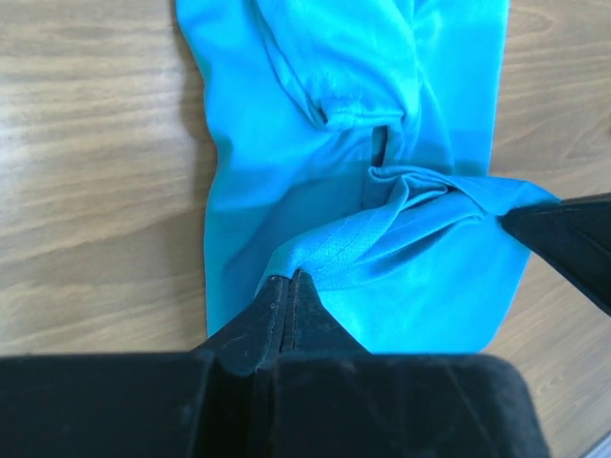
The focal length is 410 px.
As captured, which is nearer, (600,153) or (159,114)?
(159,114)

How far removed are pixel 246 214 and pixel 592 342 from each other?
0.51 meters

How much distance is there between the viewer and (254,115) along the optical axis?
0.19 metres

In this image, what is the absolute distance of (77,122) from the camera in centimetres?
16.4

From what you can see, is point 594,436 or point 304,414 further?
point 594,436

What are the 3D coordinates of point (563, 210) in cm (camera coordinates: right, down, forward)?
(14.2, -1.0, 21.9)

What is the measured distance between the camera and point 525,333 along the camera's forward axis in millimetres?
400

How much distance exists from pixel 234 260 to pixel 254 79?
88mm

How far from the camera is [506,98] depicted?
293 millimetres

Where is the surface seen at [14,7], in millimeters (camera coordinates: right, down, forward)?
(-105, -80, 146)

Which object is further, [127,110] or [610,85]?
[610,85]

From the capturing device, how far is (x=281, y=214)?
8.33 inches

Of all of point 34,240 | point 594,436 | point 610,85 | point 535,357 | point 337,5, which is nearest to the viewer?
point 34,240

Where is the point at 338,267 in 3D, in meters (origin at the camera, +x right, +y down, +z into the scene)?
(0.013, 0.015, 0.158)

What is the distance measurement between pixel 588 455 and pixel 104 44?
2.585 feet

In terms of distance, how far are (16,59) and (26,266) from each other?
0.266 ft

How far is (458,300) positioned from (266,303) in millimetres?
186

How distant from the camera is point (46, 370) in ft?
0.11

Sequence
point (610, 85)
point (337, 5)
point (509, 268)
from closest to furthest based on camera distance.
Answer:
point (337, 5), point (509, 268), point (610, 85)

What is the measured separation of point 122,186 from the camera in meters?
0.18

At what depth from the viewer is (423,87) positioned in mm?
233

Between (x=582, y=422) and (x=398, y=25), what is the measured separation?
609 mm

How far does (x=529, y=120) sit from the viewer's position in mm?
314
